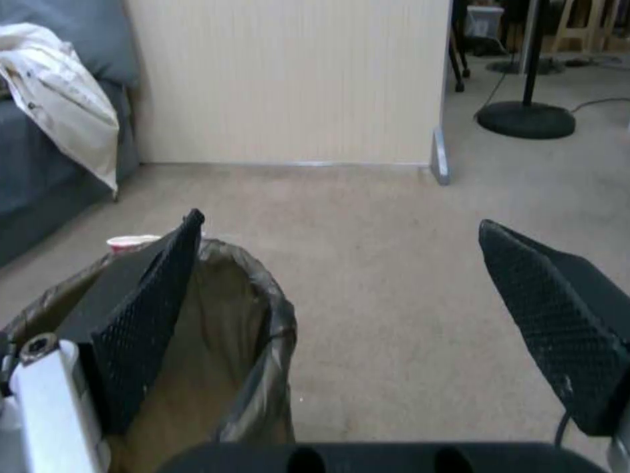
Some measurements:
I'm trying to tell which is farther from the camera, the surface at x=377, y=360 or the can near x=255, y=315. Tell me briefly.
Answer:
The surface at x=377, y=360 is deeper.
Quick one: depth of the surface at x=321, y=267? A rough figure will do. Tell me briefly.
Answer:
The depth is 80 cm.
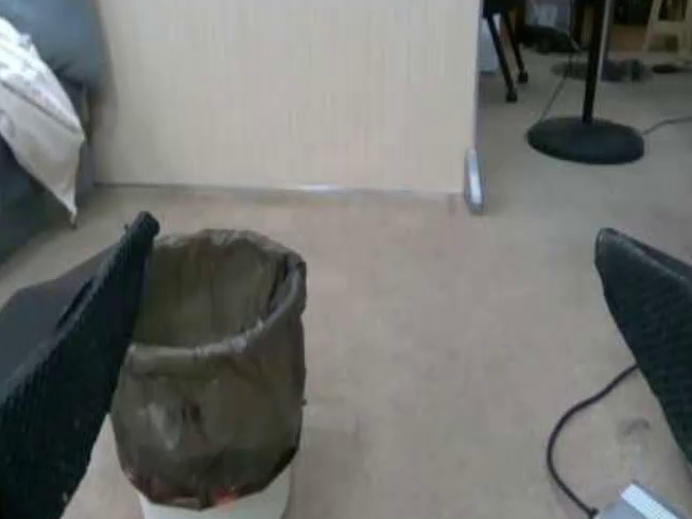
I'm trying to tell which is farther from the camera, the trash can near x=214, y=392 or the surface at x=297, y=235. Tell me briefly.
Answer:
The surface at x=297, y=235 is deeper.
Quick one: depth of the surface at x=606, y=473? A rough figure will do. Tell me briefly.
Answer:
The depth is 72 cm.
